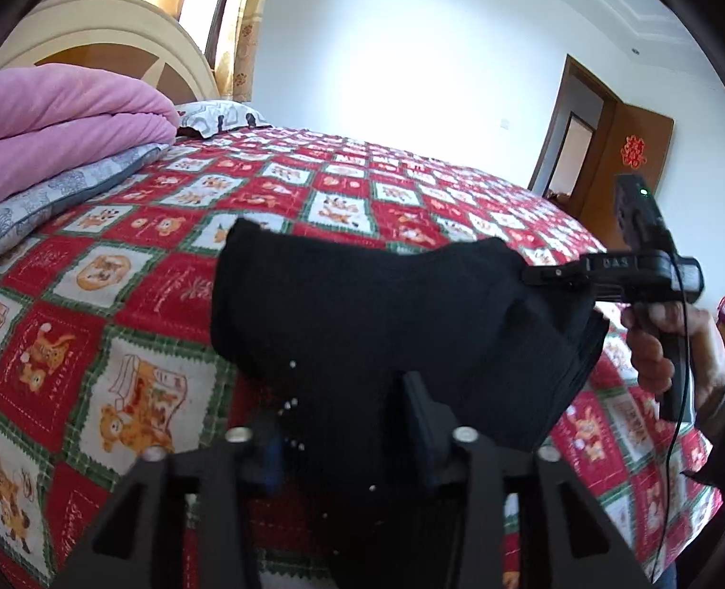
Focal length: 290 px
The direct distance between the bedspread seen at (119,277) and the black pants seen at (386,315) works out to 20.0 centimeters.
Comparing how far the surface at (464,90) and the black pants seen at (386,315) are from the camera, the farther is the surface at (464,90).
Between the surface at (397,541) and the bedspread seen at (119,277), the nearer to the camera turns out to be the surface at (397,541).
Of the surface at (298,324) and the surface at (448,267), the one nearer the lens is the surface at (298,324).
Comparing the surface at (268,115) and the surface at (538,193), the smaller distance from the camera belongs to the surface at (268,115).
